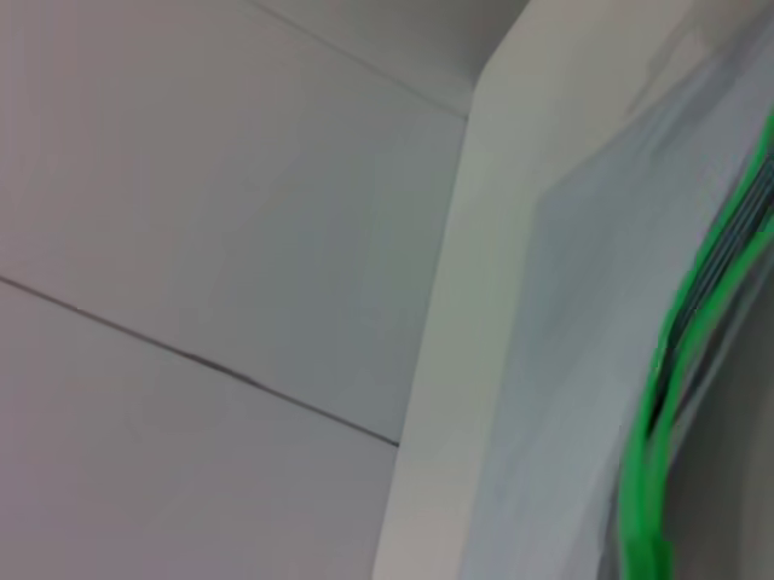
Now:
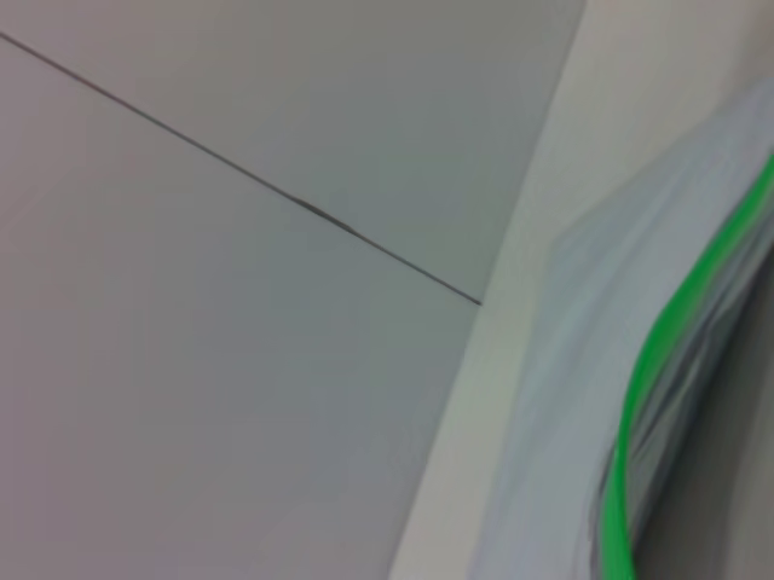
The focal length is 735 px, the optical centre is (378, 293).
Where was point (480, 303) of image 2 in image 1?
[397, 444]
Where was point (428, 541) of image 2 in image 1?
out of view
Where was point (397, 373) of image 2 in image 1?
[314, 539]
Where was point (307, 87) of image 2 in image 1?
[191, 235]
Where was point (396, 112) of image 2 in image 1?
[288, 252]
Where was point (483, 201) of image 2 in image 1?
[387, 333]
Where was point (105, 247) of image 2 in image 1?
out of view
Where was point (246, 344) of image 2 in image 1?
[137, 532]
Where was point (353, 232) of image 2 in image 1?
[253, 383]
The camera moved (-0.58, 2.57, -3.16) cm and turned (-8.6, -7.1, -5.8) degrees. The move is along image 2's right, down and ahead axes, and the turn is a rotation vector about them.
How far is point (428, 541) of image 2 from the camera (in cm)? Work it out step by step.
Match in image 1: out of view, so can't triangulate
Estimated depth ≈ 45.4 cm
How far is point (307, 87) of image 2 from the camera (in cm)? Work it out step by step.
Match in image 1: (191, 235)
Lens distortion: small
Corrected for the turn = (191, 235) rotated by (8.6, 7.1, 5.8) degrees = (294, 110)
Disparity in y = 110 - 87 = 23 px
Pixels from centre = 110 - 293 = -183 px
Depth = (focal length × move down - pixels from centre × move ahead) / disparity = (735 × 2.57 - (-183) × (-3.16)) / 23 = (1888.95 - 578.28) / 23 = 1310.67 / 23 = 57.0 cm
